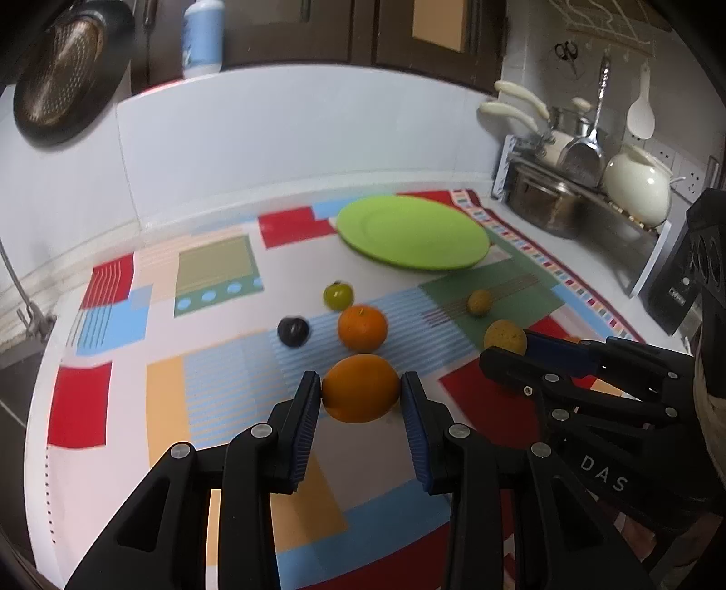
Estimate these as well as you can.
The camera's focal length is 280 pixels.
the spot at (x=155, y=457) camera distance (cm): 14.3
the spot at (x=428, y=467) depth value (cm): 6.4
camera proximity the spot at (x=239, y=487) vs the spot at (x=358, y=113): spot at (x=239, y=487)
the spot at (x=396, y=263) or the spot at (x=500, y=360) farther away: spot at (x=396, y=263)
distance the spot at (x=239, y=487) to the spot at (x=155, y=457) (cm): 17.0
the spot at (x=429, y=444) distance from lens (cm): 7.0
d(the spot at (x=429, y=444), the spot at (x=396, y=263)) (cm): 28.1
